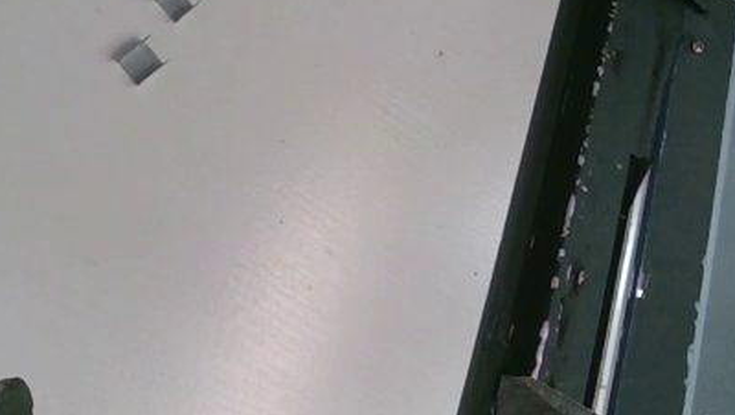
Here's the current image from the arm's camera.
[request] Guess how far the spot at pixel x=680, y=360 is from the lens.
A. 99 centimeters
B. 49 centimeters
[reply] B
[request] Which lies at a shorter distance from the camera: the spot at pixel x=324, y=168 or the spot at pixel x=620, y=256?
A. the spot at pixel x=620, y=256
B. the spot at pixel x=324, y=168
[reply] B
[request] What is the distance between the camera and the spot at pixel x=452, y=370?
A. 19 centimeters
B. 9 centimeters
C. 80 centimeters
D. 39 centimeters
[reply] D
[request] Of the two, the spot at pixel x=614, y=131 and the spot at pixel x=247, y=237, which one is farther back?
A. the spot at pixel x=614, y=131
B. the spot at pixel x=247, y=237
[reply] A
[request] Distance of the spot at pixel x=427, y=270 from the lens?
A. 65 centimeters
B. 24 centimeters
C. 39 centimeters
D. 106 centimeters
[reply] C
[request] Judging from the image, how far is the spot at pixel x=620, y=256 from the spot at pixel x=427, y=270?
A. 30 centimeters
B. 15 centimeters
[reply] B
